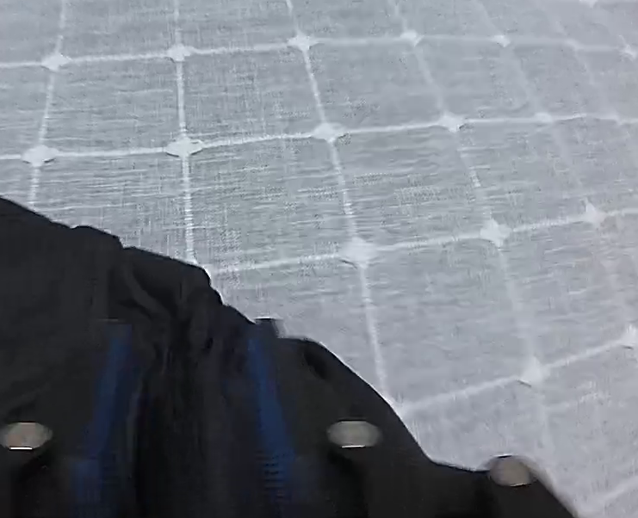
Q: Which object, the surface at (3, 269) or the surface at (447, 414), has more distance to the camera?
A: the surface at (3, 269)
B: the surface at (447, 414)
A: B
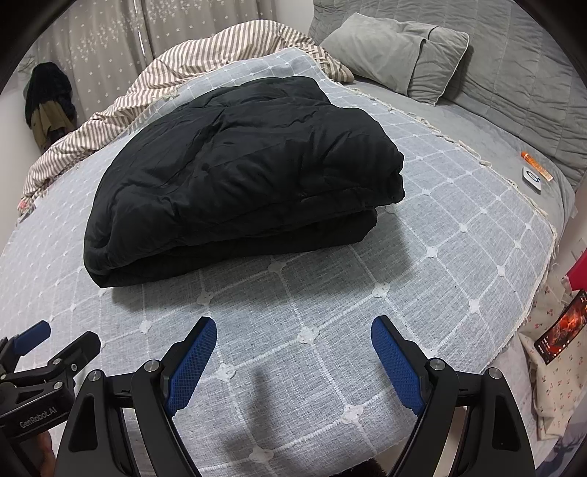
Q: Which object, the surface at (247, 304) or the surface at (378, 365), has more distance to the camera?
A: the surface at (247, 304)
B: the surface at (378, 365)
A: A
